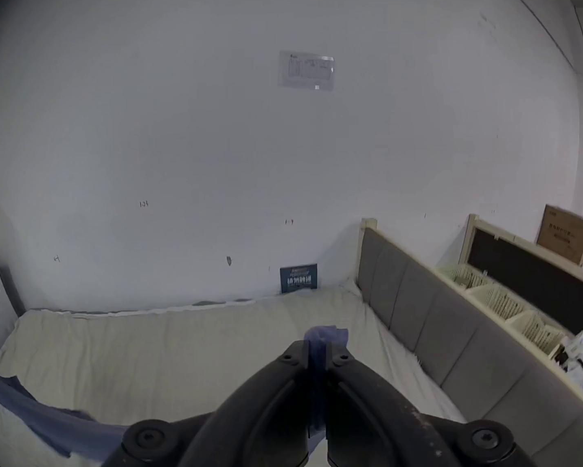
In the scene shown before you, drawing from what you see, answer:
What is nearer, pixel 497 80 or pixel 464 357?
pixel 464 357

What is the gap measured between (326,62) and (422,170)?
0.69 m

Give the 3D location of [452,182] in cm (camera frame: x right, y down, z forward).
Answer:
(89.3, -29.9, 106.6)

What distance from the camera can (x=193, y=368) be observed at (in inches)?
24.49

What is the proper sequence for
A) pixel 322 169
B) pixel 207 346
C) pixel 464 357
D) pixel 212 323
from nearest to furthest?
pixel 464 357 → pixel 207 346 → pixel 212 323 → pixel 322 169

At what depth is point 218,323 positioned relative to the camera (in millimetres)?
841

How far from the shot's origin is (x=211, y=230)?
3.034ft

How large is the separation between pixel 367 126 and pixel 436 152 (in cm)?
42.7

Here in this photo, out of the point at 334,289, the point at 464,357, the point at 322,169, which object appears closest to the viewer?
the point at 464,357

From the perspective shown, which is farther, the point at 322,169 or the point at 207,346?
the point at 322,169

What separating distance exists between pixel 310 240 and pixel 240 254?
0.31 metres

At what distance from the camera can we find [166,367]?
0.61m

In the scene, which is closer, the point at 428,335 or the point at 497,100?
the point at 428,335

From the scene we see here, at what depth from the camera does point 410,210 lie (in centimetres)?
107.2

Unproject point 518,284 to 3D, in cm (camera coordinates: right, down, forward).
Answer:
(126.0, 27.9, 83.9)

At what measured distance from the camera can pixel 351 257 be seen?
3.582 ft

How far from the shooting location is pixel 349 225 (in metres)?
1.03

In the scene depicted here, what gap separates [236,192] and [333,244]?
48.8 centimetres

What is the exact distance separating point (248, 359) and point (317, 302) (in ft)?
1.31

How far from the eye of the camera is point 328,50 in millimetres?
757

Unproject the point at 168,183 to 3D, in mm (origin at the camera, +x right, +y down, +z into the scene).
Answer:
(-488, -198, 828)

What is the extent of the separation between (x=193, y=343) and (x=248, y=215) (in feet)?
1.76

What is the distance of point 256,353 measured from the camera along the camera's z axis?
0.69 meters
